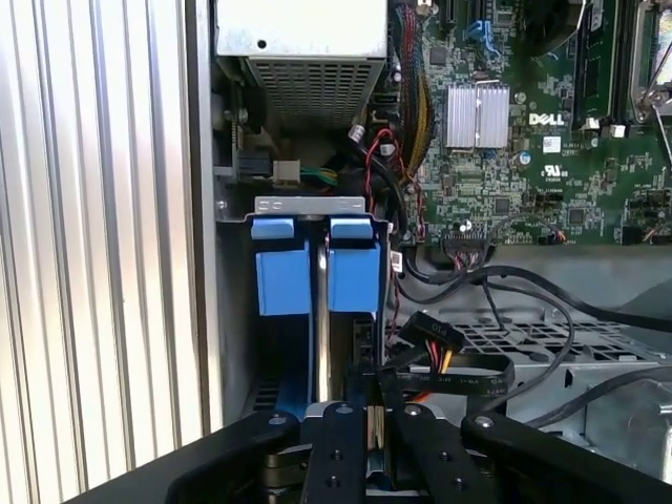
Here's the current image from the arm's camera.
### Of the disk @ x=323, y=316 and the spot at pixel x=196, y=429, which is a longer way from the camera?
the spot at pixel x=196, y=429

### Quick one: depth of the spot at pixel x=351, y=278? (Unit: mm)
approx. 171 mm

### Which of these is closer to the viewer: the spot at pixel x=513, y=113 or the spot at pixel x=382, y=193?
the spot at pixel x=382, y=193

### farther from camera: the spot at pixel x=309, y=50 than the spot at pixel x=404, y=45?
no

